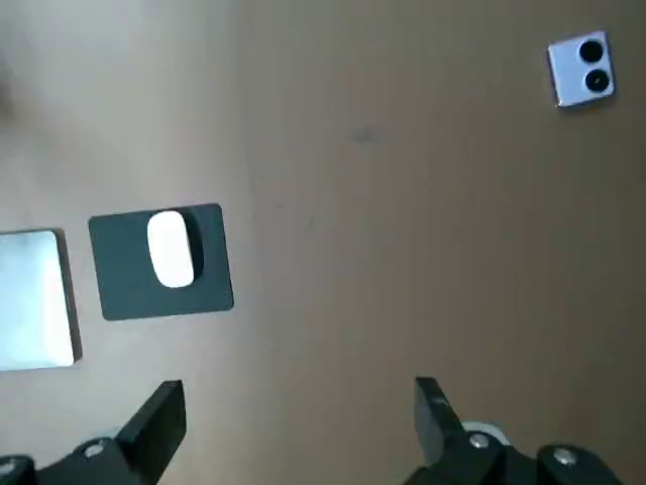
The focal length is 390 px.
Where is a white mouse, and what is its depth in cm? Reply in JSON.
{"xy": [169, 247], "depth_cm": 58.1}
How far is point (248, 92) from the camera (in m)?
0.570
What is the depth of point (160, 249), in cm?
58.2
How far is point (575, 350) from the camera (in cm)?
58.3
